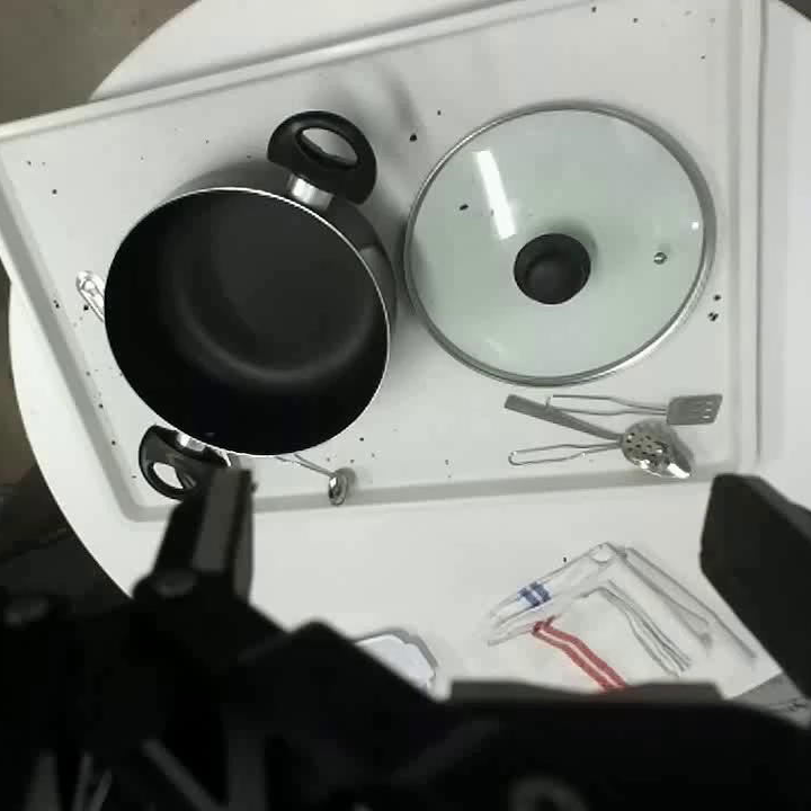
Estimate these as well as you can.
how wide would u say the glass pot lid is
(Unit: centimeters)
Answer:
Something like 24.8 centimetres.
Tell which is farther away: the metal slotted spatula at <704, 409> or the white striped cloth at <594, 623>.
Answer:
The white striped cloth, it's more distant.
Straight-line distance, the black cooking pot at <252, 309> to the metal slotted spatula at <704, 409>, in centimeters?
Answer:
They're about 42.7 centimetres apart.
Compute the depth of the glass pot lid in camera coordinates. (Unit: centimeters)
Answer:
I'd say 64.7 centimetres.
